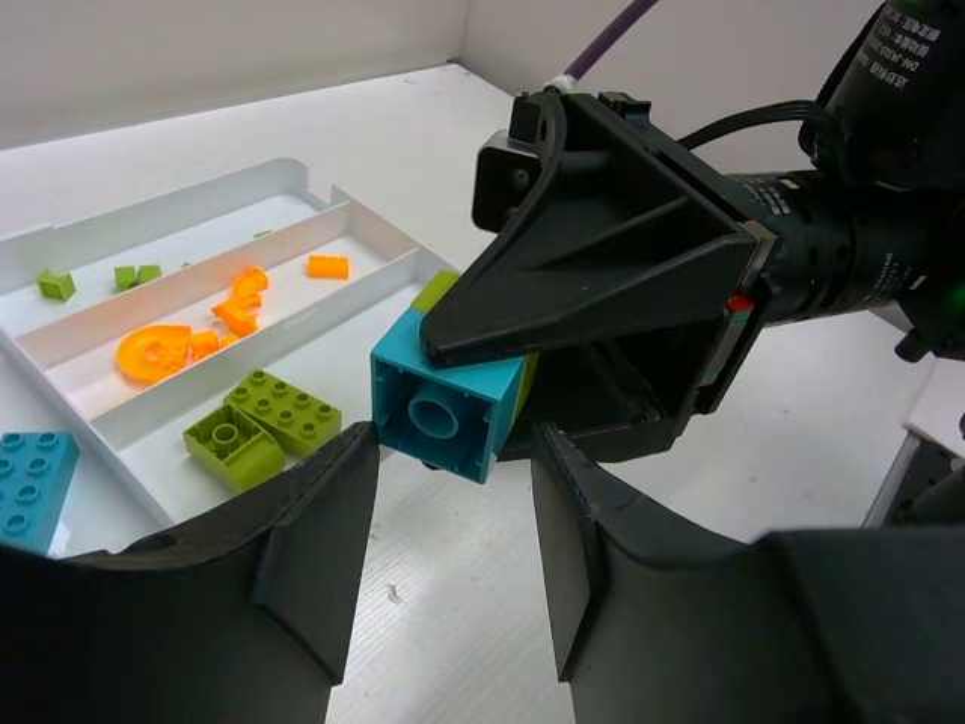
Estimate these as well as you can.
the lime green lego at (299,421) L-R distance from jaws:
left 103mm
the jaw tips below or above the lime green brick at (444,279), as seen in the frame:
below
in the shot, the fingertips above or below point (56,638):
above
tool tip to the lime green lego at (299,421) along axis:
114mm
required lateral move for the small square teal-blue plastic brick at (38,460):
left
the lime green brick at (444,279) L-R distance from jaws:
left 5mm
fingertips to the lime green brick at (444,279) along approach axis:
35mm
